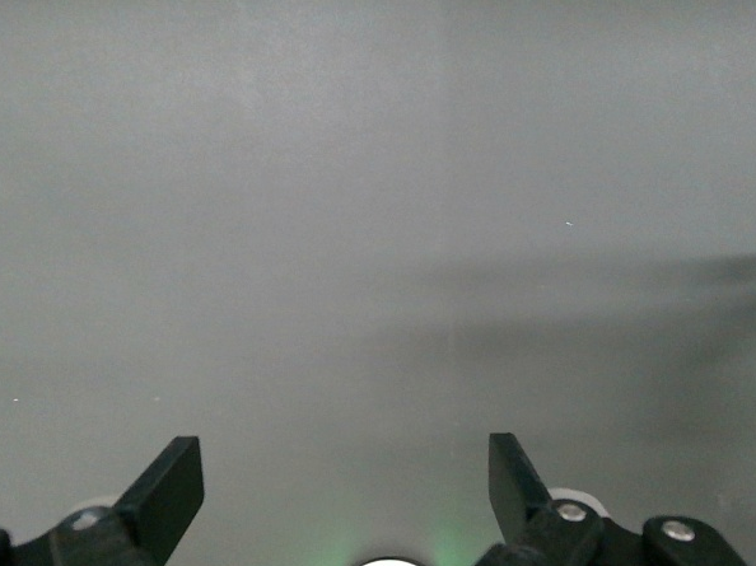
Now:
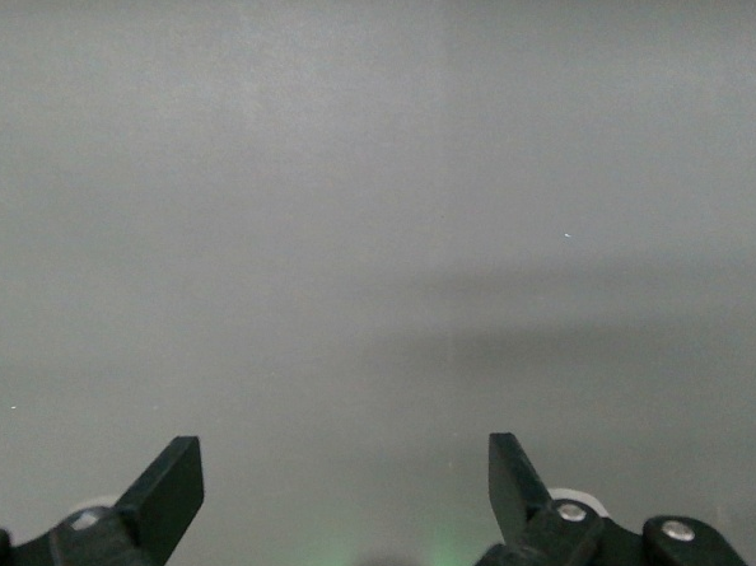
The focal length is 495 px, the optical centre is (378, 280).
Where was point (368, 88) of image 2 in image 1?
[367, 75]
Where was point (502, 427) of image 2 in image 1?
[502, 423]
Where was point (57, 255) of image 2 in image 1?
[56, 247]
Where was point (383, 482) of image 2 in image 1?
[385, 472]
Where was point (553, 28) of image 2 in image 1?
[553, 13]
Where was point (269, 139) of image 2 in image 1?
[267, 128]
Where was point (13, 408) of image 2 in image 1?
[14, 401]
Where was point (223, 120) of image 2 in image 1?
[220, 109]
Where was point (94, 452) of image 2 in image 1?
[96, 444]
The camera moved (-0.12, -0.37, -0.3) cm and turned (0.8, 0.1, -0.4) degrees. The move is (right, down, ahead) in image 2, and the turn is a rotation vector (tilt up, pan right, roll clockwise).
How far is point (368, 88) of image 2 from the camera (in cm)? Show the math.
In image 1: (367, 75)
Lens distortion: small
With the camera's turn undone = (367, 75) rotated by (-0.8, -0.1, 0.4) degrees = (368, 83)
Disparity in y = 83 - 88 = -5 px, too small to triangulate
Estimated depth ~ 52.7 cm
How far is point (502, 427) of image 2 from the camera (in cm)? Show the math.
In image 1: (502, 423)
Lens distortion: small
With the camera's turn undone = (502, 423) rotated by (-0.8, -0.1, 0.4) degrees = (501, 431)
Disparity in y = 431 - 427 = 4 px, too small to triangulate
Estimated depth ~ 62.2 cm
